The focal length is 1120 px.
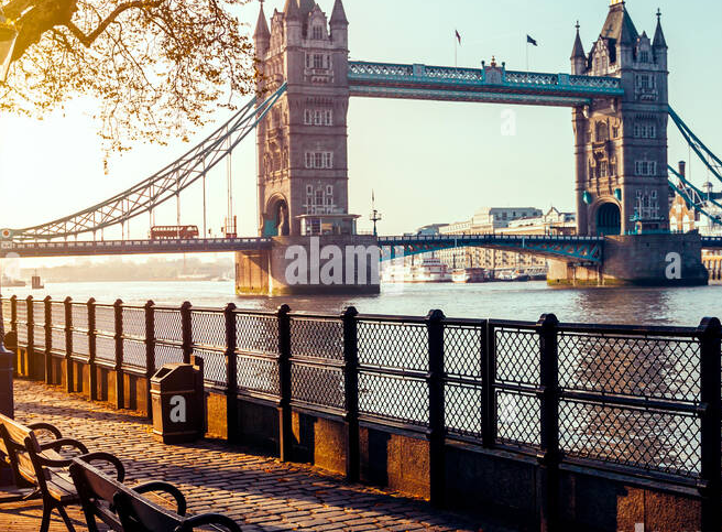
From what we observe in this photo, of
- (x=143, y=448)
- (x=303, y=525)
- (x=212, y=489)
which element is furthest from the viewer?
(x=143, y=448)

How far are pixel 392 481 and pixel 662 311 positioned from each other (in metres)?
46.4

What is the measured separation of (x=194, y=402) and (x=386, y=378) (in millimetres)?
3201

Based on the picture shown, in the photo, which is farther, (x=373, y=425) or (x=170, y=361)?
(x=170, y=361)

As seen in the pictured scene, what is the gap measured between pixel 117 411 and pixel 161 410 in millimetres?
3490

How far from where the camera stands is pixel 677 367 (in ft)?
18.6

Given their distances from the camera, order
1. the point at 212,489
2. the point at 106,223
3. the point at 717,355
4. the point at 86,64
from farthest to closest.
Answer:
1. the point at 106,223
2. the point at 86,64
3. the point at 212,489
4. the point at 717,355

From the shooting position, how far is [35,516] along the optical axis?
24.5 feet

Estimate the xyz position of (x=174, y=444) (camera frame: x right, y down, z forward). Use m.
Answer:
(-1.83, 1.75, 10.92)

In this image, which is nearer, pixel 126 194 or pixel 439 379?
pixel 439 379

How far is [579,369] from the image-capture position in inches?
278

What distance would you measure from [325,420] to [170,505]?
1.71 meters

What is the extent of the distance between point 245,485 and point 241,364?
8.35ft

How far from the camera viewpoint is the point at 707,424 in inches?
217

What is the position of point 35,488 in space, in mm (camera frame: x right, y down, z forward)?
(-2375, 1624, 8078)

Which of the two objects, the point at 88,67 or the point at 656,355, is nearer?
the point at 656,355

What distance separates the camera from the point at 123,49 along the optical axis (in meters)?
16.6

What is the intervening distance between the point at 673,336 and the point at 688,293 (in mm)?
71971

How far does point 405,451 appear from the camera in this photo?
8.19 meters

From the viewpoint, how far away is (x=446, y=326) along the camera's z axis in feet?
25.3

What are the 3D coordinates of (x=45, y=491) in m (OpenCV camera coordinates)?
(-1.74, 1.24, 6.10)

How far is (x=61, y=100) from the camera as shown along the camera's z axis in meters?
18.2

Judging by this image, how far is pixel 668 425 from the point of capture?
21.3ft
